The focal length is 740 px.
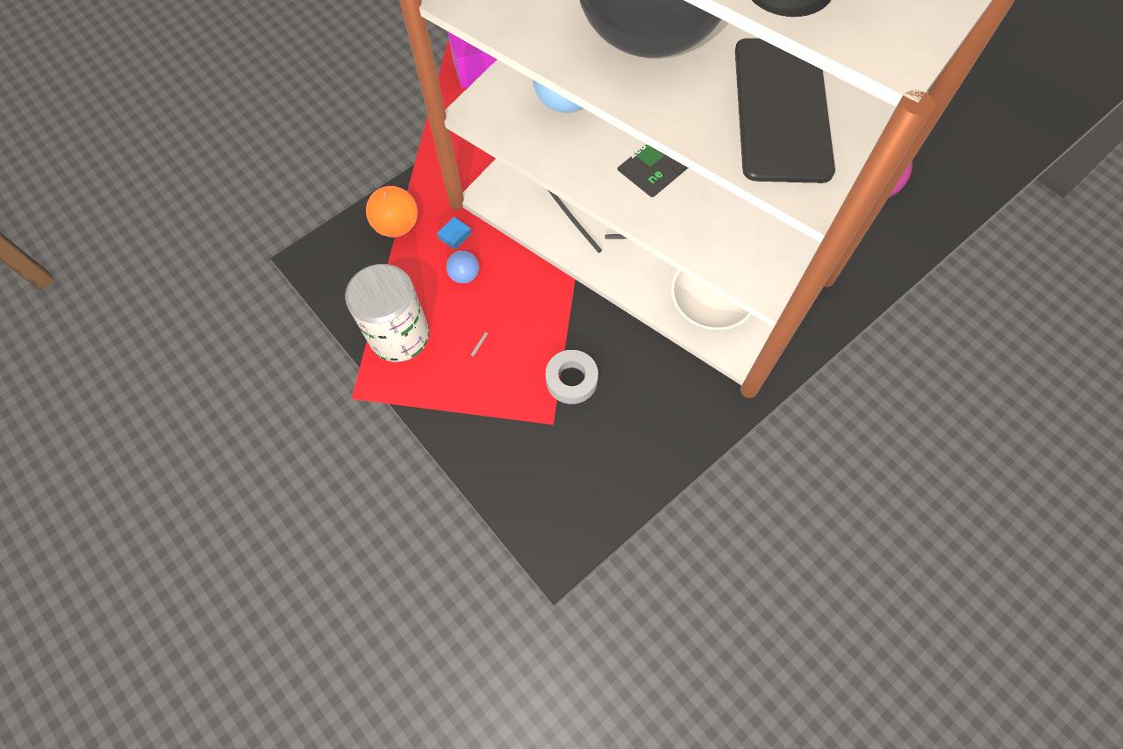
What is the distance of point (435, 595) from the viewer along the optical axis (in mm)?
1632

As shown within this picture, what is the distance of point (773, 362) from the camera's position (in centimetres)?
77.7

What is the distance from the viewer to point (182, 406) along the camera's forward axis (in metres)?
1.82

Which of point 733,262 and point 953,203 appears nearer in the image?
point 733,262

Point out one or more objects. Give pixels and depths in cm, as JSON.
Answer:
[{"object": "can", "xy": [388, 312], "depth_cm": 79.4}]

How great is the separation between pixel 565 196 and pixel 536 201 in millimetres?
186

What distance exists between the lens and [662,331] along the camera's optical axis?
896 mm

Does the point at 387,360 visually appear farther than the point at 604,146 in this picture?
Yes

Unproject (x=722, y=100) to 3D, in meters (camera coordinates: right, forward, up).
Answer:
(0.140, 0.646, 0.239)

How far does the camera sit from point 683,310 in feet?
2.91

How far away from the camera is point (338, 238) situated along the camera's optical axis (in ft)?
3.17

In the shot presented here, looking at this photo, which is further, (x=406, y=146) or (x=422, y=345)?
(x=406, y=146)

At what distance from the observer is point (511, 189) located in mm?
979

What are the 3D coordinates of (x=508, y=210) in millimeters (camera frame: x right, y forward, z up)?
(-69, 966, 215)

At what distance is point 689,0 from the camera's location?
49.6 cm

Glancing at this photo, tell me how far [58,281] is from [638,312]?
70.21 inches

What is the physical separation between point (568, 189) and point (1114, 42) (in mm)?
904

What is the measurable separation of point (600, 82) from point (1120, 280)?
6.263 ft
